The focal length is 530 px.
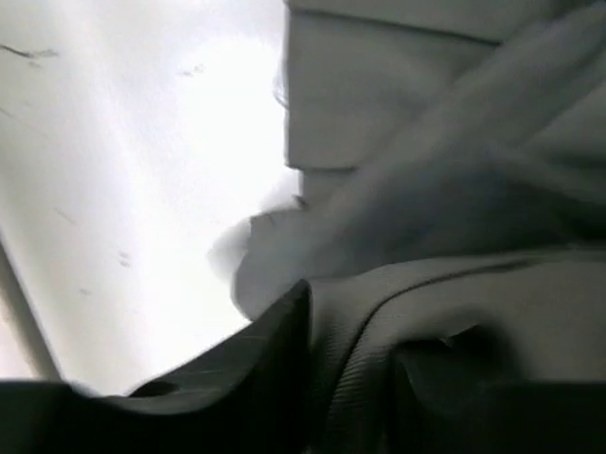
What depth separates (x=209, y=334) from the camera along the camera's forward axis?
317mm

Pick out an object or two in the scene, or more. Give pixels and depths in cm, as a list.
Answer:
- clothing (490,160): 21.8 cm

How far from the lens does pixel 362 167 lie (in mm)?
246

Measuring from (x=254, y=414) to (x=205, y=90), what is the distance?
21.8 centimetres

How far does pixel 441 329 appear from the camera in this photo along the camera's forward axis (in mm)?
114

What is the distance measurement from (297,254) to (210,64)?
0.337ft

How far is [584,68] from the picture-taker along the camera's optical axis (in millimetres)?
201

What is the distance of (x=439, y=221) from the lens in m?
0.23

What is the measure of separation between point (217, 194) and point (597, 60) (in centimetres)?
19.1

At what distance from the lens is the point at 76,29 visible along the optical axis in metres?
0.29

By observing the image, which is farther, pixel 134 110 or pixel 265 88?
pixel 134 110

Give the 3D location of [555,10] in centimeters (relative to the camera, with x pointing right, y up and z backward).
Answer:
(10.2, 8.8, -20.4)

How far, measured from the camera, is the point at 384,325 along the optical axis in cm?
11.2

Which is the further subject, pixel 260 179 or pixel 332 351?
pixel 260 179

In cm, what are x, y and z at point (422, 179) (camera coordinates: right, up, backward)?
(5.3, 2.1, -23.0)

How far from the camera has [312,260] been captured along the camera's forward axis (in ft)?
0.85

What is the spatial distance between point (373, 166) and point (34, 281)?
0.24 metres

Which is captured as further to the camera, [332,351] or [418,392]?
[332,351]
